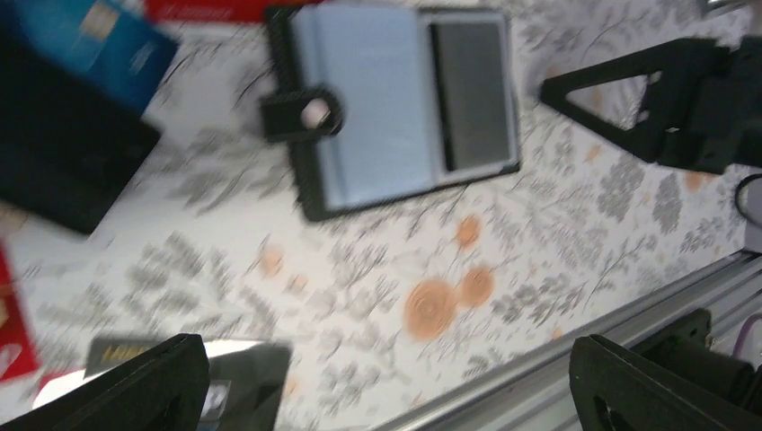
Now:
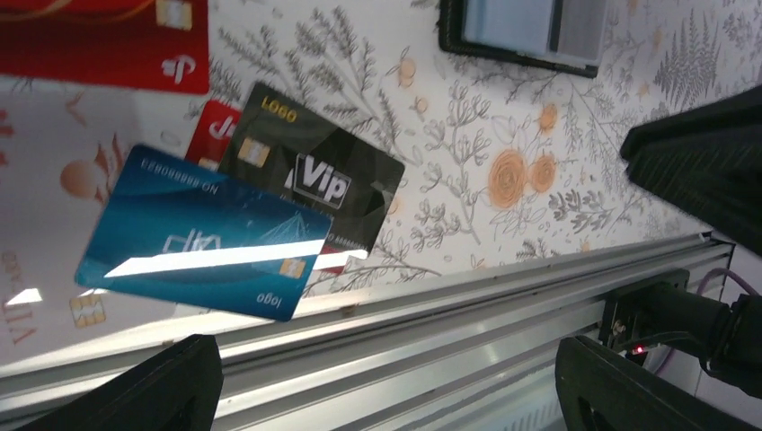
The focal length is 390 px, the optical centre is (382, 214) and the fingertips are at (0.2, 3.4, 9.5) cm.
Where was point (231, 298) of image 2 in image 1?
out of view
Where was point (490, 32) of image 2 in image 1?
[358, 191]
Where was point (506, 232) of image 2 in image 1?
[443, 358]
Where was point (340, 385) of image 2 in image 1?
out of view
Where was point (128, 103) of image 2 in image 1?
out of view
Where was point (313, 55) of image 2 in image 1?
[154, 288]
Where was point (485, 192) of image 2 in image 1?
[404, 331]
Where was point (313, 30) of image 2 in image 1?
[149, 266]
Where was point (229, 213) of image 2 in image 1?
out of view
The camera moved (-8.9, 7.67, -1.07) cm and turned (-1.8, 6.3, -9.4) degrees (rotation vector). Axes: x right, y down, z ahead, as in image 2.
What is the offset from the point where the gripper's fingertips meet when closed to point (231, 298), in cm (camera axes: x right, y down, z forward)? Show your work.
Match in image 1: out of view, so can't triangulate
Estimated depth: about 16.5 cm
Right of the camera = (x - centre x) * depth / focal length = (231 - 382) * 16.5 / 390 = -6.4 cm
Down from the camera = (y - centre y) * depth / focal length = (298 - 214) * 16.5 / 390 = 3.6 cm
Offset = (right, down, depth) - fingertips = (-6.4, 3.6, 16.5) - (0.2, 3.4, 9.5) = (-6.6, 0.2, 7.0) cm
If I closed now, would that point be between the fingertips? no
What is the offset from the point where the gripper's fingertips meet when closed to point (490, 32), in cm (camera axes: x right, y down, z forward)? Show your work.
Match in image 1: (358, 191)
Lens distortion: small
Corrected for the turn = (358, 191) rotated by (1.8, -6.3, 9.4) degrees = (320, 171)
Shift in x = 320 - 490 = -170 px
Pixels from centre = 320 - 382 = -62 px
Depth = (focal length * move right - pixels from centre * move ahead) / shift = (390 * (-8.9) - (-62) * (-1.07)) / (-170) = (-3471 - 66.34) / (-170) = -3537.34 / (-170) = 20.8 cm
Right of the camera = (x - centre x) * depth / focal length = (490 - 382) * 20.8 / 390 = 5.8 cm
Down from the camera = (y - centre y) * depth / focal length = (32 - 214) * 20.8 / 390 = -9.7 cm
Offset = (right, down, depth) - fingertips = (5.8, -9.7, 20.8) - (0.2, 3.4, 9.5) = (5.6, -13.1, 11.3) cm
If I closed now, would that point be between the fingertips? no
